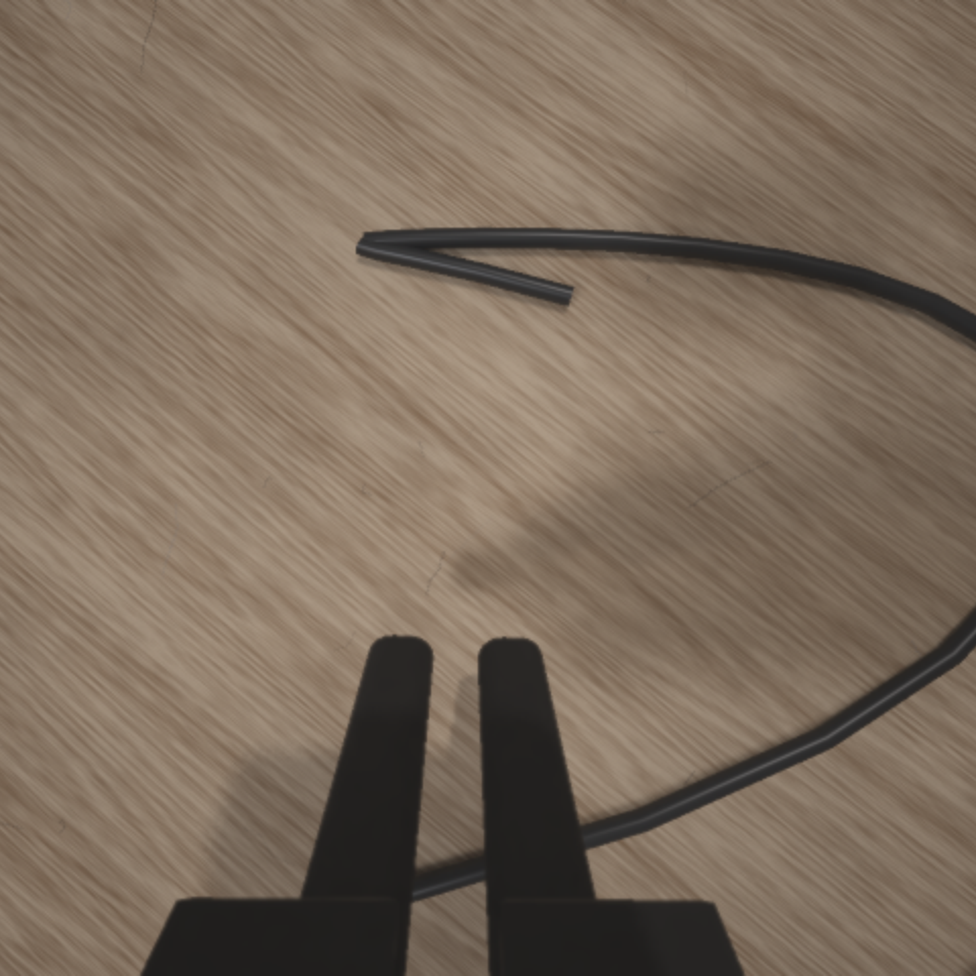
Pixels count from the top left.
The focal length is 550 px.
Prompt: How do I reposition the tool tip sideways and up or down so it's aimed at the point at (291, 57)?
A) left: 4.7 centimeters; up: 13.5 centimeters
B) right: 4.7 centimeters; down: 13.5 centimeters
C) left: 4.7 centimeters; down: 13.5 centimeters
D) right: 4.7 centimeters; up: 13.5 centimeters
Response: A

Prompt: gripper pushed 20 centimeters where it points... still short of the point at (291, 57)?
A) Yes
B) No
Response: B

Prompt: Where do I need to move, side to side and up and down, to be pointing at the point at (763, 739)?
A) left: 7.8 centimeters; up: 3.7 centimeters
B) right: 7.8 centimeters; down: 3.7 centimeters
C) left: 7.8 centimeters; down: 3.7 centimeters
D) right: 7.8 centimeters; up: 3.7 centimeters
Response: B

Prompt: Is the point at (66, 688) within 5 centimeters of the gripper's line of approach?
A) No
B) Yes
Response: A

Prompt: How far forward until the jaws are level with the point at (763, 739)?
A) 3.0 centimeters
B) 1.4 centimeters
Response: B

Prompt: how far ahead of the gripper tips is the point at (66, 688) along its axis
A) 1.2 centimeters
B) 0.3 centimeters
C) 2.6 centimeters
D) 0.6 centimeters
Response: C

